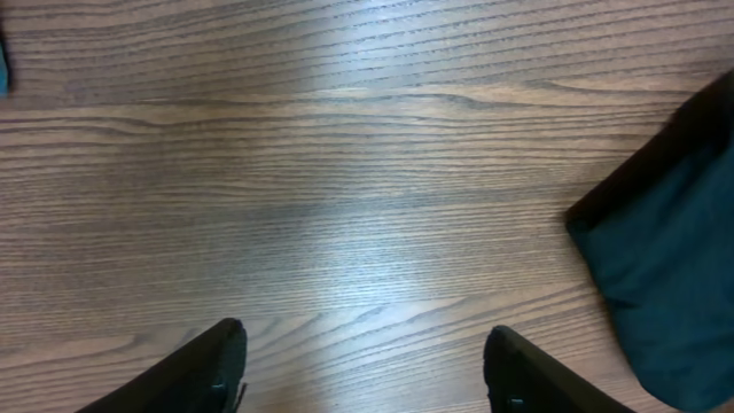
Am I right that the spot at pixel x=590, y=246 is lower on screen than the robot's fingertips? No.
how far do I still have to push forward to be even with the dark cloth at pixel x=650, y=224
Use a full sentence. The dark cloth at pixel x=650, y=224 lies ahead of the gripper tips, along the gripper axis, by 18.8 cm.
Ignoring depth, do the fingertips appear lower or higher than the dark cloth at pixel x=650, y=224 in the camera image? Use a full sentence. In the camera image, the fingertips appear lower than the dark cloth at pixel x=650, y=224.
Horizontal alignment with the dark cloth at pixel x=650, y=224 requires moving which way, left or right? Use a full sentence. To reach the dark cloth at pixel x=650, y=224, the hand has to go right.
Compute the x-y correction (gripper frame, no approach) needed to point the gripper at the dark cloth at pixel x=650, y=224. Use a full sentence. In the tool frame, pointing the fingers straight at the dark cloth at pixel x=650, y=224 calls for a shift of 22.5 cm to the right and 6.9 cm down.
